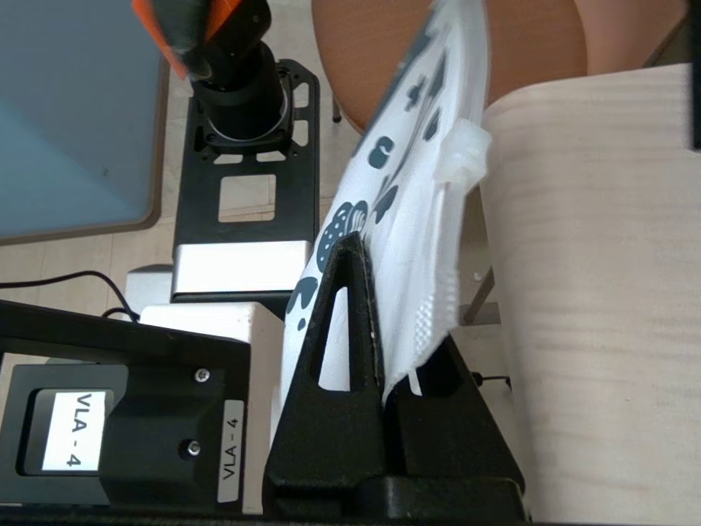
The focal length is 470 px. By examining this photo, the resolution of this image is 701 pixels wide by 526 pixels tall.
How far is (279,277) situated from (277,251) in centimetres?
2.7

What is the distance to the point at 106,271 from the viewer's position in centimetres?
115.9

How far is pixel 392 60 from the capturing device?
0.745 metres

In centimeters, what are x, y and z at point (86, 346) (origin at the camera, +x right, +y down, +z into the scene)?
(-9.9, 3.1, 17.0)

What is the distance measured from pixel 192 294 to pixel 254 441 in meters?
0.270

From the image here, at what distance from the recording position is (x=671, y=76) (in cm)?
30.6

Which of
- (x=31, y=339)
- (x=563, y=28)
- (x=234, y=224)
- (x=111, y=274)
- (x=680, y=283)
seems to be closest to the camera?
(x=31, y=339)

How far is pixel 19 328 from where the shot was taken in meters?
0.150

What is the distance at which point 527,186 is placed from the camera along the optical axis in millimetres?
311

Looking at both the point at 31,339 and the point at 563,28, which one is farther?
the point at 563,28

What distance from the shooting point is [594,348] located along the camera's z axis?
0.273 meters

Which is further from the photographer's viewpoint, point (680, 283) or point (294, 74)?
point (294, 74)

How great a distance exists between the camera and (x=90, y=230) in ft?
3.875

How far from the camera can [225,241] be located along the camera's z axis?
47.8 cm

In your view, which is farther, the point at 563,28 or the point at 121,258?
the point at 121,258

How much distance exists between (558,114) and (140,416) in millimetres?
301

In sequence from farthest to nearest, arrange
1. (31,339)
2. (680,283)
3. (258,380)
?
1. (680,283)
2. (258,380)
3. (31,339)

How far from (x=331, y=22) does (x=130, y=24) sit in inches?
22.01

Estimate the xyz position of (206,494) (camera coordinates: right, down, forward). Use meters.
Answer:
(-0.058, 0.093, 0.186)

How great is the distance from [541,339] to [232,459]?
185 mm

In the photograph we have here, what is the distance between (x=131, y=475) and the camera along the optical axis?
18.7cm

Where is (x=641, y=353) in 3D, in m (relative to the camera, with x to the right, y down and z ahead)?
(0.161, 0.050, 0.268)

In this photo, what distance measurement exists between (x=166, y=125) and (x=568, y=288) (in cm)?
118.0
